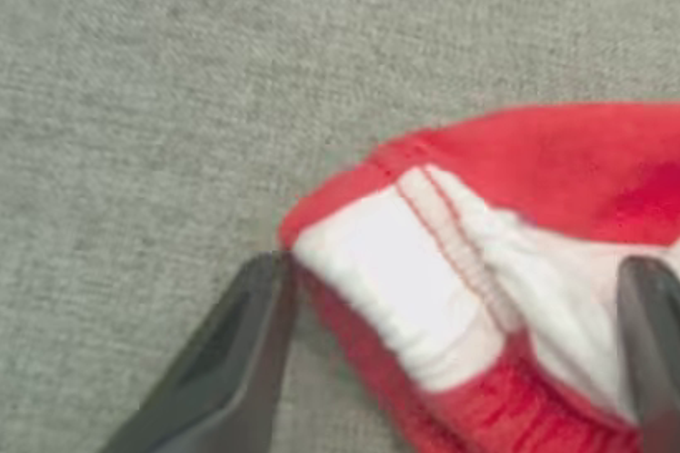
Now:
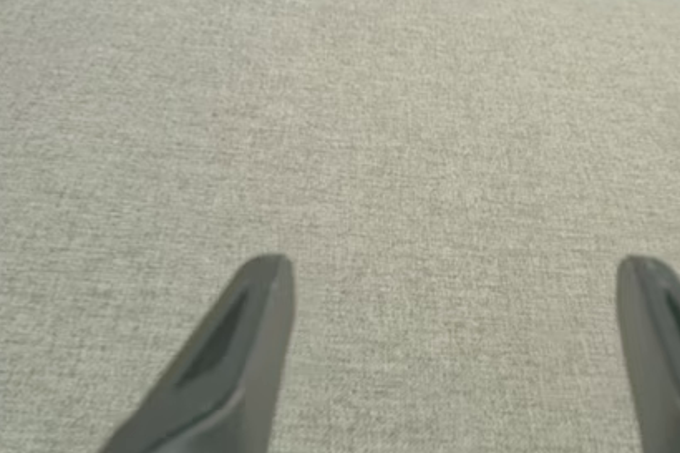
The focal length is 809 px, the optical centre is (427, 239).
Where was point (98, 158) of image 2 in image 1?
out of view
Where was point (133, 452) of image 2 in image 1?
on the gripper
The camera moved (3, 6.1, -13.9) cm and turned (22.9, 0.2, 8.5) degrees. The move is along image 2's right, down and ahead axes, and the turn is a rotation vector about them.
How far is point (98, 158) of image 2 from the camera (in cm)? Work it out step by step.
Same point in image 1: out of view, so can't triangulate
Depth by eye ~ 23.4 cm
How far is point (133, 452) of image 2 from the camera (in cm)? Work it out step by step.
Same point in image 1: it moves with the camera, so can't triangulate
Depth by eye ~ 7.6 cm
